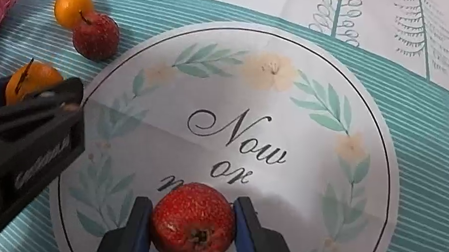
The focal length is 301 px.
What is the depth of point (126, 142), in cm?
17.1
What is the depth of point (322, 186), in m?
0.148
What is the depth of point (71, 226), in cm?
15.3
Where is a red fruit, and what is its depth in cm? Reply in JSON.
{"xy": [192, 223], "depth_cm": 10.3}
